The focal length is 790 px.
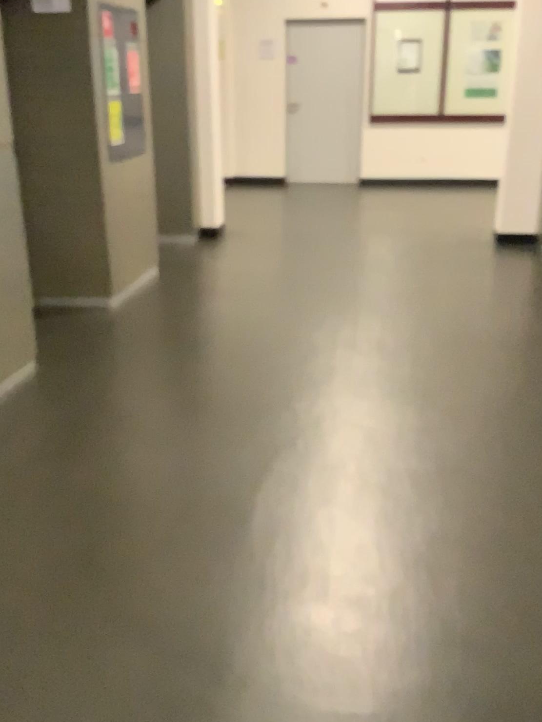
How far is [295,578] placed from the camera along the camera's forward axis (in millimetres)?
2313

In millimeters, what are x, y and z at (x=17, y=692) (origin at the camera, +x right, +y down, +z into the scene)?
(-606, 791, 1873)

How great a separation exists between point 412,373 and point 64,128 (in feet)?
8.35

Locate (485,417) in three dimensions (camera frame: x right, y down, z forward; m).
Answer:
(0.92, 0.24, 3.38)

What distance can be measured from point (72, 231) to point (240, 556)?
118 inches

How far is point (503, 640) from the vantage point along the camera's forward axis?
6.73ft

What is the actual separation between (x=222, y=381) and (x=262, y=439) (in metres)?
0.68

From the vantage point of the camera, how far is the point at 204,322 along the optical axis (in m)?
4.69

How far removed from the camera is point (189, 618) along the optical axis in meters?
2.13

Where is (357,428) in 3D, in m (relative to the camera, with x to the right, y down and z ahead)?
(0.36, 0.28, 3.29)

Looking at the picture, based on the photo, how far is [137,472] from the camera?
294 centimetres

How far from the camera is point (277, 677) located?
6.31 feet

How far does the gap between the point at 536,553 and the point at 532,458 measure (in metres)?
0.67

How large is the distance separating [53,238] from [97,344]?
0.92 m

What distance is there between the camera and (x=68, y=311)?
487cm

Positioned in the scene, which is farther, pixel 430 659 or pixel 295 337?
pixel 295 337

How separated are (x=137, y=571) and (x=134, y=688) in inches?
19.1

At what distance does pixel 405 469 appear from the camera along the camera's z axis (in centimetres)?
295

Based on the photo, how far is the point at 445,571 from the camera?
92.1 inches
